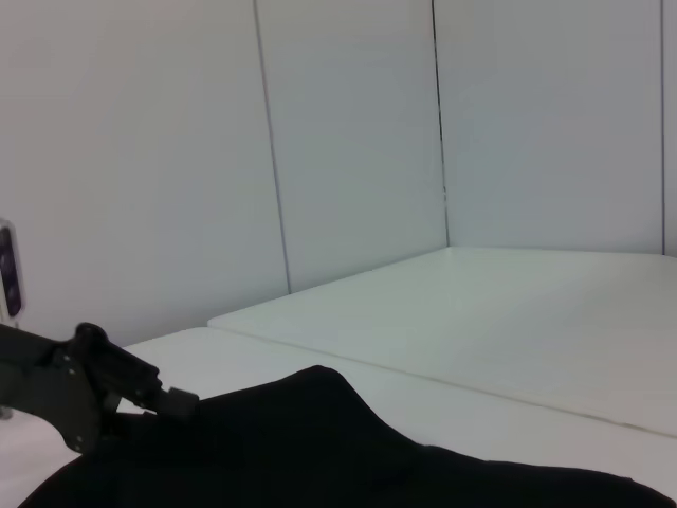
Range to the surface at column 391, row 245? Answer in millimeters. Close to 1193 millimeters.
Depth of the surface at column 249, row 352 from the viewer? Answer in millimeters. Estimated at 733 millimeters.
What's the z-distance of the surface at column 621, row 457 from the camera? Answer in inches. It's roughly 16.5 inches from the lens.
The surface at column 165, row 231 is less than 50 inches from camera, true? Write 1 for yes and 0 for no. 1
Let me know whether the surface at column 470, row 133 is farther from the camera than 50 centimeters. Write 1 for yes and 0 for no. 1
